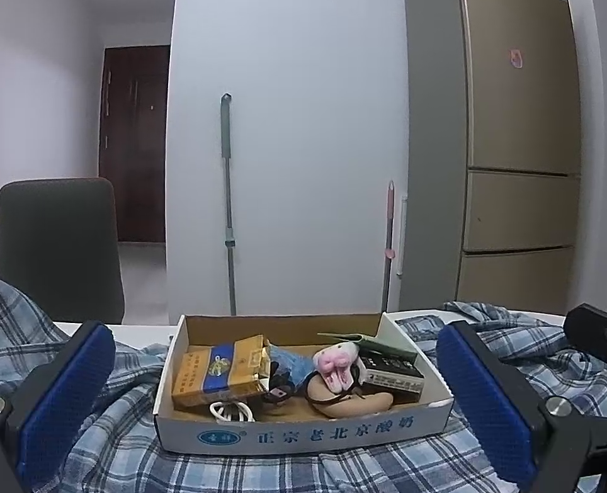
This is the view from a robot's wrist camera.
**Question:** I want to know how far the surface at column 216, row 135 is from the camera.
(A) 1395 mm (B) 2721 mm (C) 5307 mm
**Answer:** A

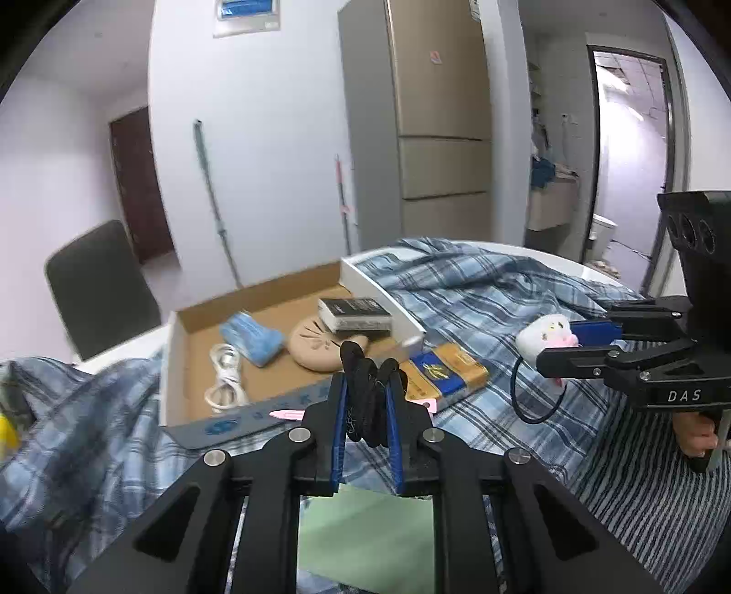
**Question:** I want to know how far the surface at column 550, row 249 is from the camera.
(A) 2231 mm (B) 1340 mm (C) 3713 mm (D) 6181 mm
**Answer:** A

